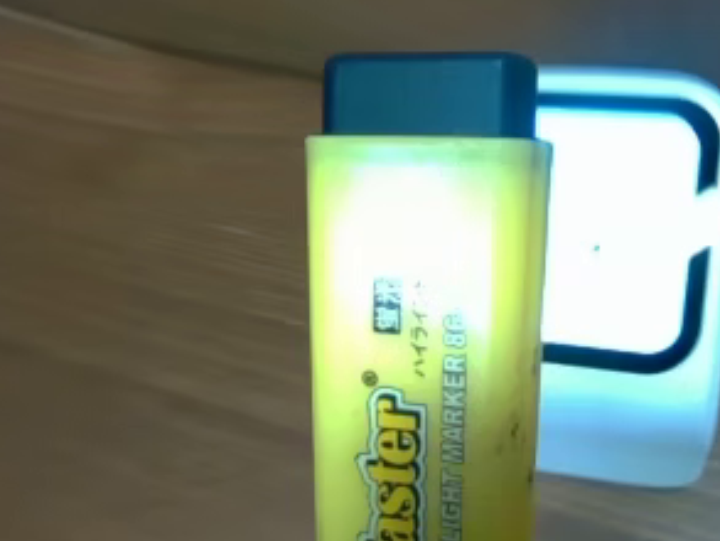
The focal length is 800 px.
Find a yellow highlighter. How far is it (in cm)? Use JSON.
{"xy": [428, 163], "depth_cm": 7.5}
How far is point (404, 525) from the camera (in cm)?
8.1
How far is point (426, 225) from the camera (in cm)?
7.6
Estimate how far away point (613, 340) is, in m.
0.24
